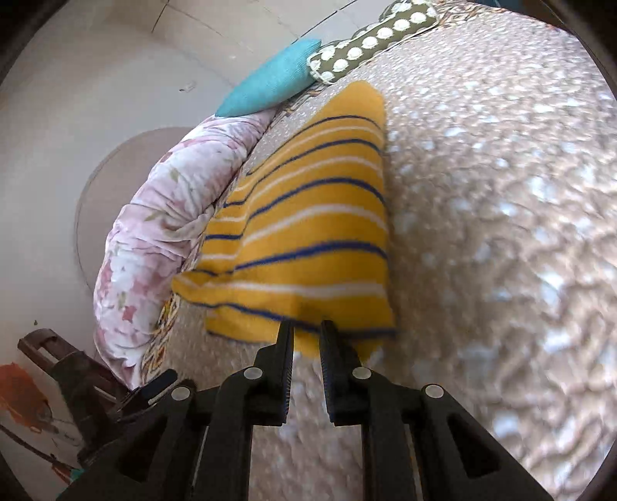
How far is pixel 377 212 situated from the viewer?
0.142 metres

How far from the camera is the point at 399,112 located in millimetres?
230

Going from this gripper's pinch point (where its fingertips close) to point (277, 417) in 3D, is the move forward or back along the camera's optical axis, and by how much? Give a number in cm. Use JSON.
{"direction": "back", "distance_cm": 6.3}

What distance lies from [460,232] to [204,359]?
1.061ft

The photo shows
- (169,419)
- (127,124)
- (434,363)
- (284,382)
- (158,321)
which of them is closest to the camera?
(169,419)

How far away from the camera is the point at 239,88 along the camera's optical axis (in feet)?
1.964

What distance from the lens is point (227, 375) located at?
0.232 meters

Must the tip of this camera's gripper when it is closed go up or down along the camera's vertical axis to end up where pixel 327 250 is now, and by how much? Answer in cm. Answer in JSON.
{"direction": "up", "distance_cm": 4.5}

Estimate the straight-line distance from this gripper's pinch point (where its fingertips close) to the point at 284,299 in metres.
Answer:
0.030

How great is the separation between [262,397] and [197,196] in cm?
66.2

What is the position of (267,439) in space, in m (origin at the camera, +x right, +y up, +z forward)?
(-0.029, -0.138, 0.149)

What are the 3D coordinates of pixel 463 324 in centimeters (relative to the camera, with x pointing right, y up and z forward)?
(8.3, -3.1, 10.2)

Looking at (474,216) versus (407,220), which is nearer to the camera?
(474,216)

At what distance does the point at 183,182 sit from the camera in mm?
574

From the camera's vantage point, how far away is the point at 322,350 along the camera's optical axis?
101mm

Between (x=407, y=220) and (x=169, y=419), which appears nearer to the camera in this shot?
(x=169, y=419)

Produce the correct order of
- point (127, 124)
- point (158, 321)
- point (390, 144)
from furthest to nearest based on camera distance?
point (127, 124)
point (158, 321)
point (390, 144)

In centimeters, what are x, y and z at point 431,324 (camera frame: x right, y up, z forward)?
(7.1, -3.3, 11.5)

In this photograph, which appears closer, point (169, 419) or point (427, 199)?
point (169, 419)

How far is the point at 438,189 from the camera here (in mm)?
150

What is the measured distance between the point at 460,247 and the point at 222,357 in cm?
26.5

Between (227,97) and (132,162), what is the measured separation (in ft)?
3.490

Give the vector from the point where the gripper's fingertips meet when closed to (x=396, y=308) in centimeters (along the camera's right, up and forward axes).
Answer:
(5.5, 1.0, 0.7)

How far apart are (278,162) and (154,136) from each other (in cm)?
174.3

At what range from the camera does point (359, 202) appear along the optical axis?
142 mm

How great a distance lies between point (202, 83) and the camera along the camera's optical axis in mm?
1590

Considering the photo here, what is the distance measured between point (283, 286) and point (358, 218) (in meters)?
0.065
